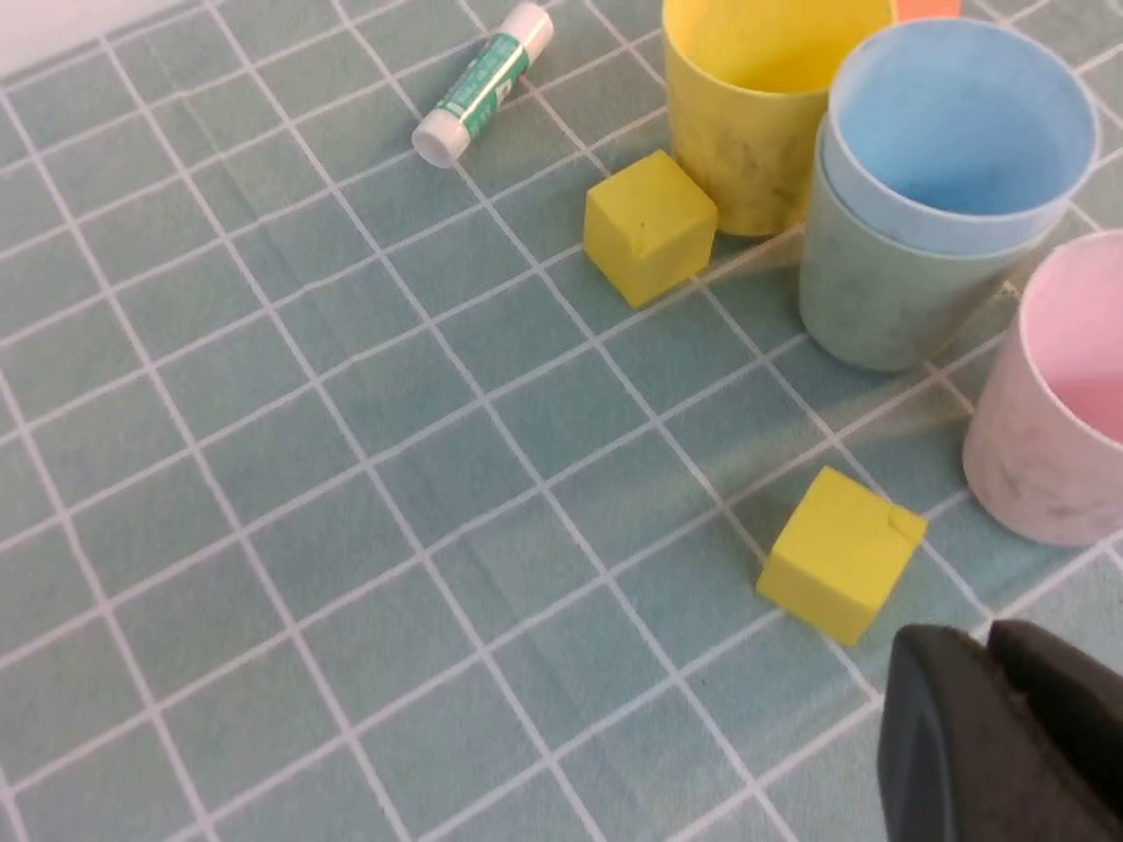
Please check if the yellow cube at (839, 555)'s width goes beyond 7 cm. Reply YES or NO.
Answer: NO
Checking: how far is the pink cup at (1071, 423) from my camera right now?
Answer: 28.8 cm
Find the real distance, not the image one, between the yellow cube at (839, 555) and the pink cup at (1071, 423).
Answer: 7.3 cm
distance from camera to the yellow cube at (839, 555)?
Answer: 31.7 cm
